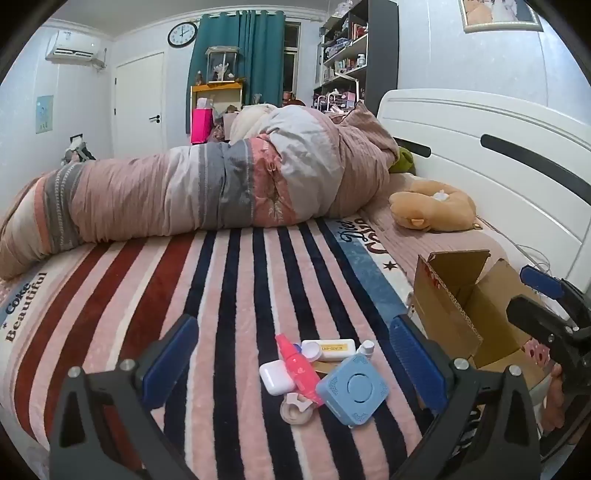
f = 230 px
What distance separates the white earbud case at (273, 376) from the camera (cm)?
around 27.7 cm
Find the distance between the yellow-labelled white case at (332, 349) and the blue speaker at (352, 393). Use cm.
around 9.5 cm
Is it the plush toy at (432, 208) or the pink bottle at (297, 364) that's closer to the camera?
the pink bottle
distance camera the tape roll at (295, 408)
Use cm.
around 24.5 cm
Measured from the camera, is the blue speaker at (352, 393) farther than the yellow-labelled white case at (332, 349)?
no
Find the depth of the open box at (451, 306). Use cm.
around 19.7 cm
